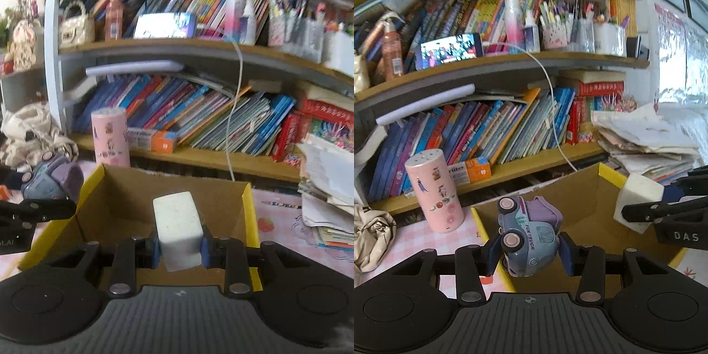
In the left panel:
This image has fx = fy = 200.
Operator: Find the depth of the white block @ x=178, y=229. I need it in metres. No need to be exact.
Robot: 0.12
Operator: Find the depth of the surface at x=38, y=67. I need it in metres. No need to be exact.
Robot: 0.49
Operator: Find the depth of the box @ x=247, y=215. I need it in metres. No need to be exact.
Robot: 0.25
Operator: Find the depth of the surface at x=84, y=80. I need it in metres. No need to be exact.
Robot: 0.48
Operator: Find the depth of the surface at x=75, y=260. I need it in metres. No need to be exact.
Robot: 0.07
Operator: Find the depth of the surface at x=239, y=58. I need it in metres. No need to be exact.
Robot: 0.45
